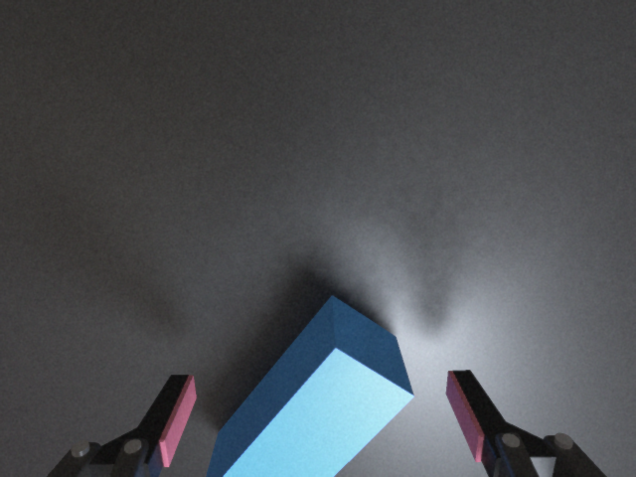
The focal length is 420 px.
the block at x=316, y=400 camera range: 14.1 centimetres
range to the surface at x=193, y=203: 15.2 centimetres
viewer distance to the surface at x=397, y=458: 19.7 centimetres
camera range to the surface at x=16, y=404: 18.5 centimetres
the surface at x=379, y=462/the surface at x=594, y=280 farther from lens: The surface at x=379, y=462
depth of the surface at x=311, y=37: 13.3 centimetres
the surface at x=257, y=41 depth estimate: 13.3 centimetres
